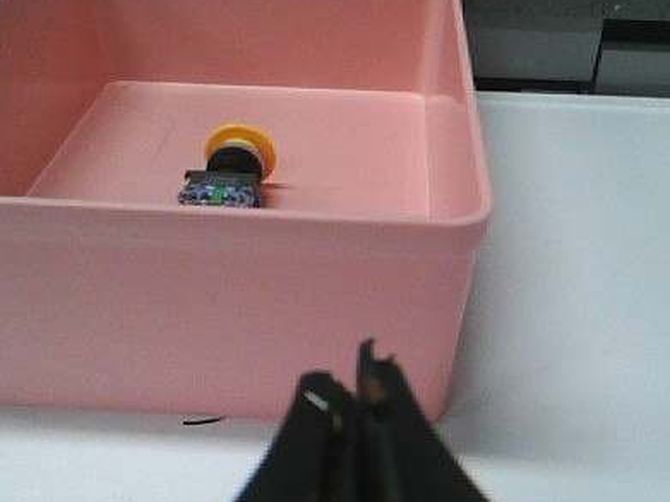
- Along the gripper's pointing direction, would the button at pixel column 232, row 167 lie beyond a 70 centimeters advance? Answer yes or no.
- No
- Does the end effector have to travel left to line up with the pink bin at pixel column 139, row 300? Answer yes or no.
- Yes
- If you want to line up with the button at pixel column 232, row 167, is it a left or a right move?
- Left
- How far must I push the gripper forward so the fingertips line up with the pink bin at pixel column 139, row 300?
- Roughly 16.3 centimeters
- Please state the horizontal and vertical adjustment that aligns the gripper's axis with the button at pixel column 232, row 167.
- Left: 5.9 centimeters and down: 6.3 centimeters
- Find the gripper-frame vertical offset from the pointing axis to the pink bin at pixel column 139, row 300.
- Down: 6.3 centimeters
